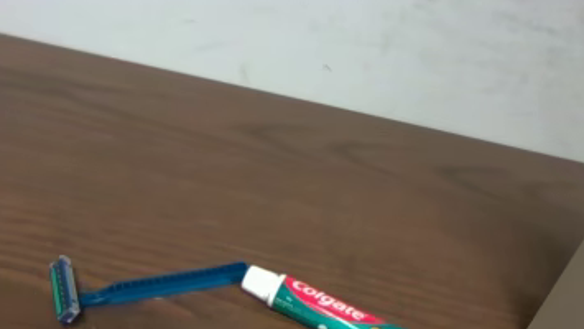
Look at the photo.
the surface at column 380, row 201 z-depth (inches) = 18.3
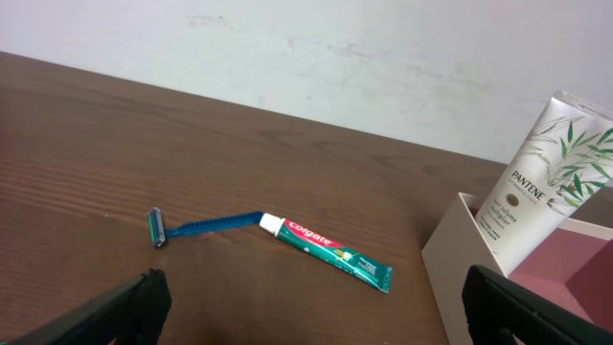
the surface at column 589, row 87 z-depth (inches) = 22.7
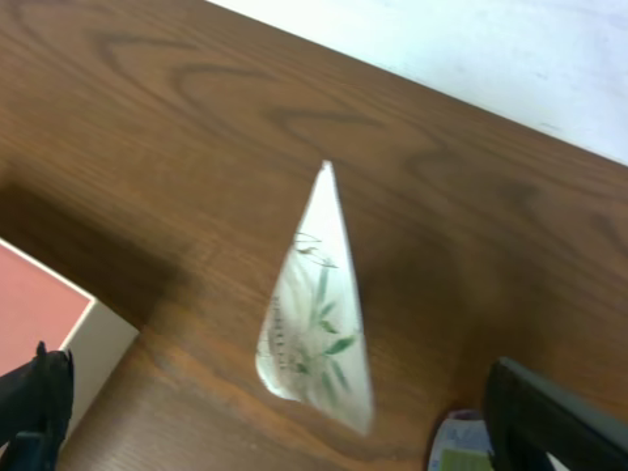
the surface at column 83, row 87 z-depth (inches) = 15.0
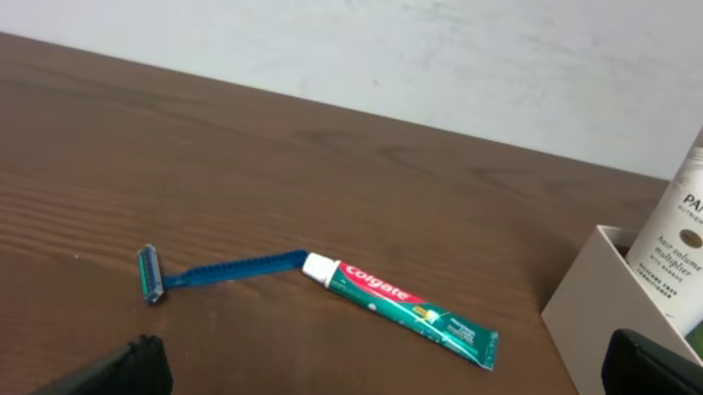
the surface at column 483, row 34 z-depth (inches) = 21.7
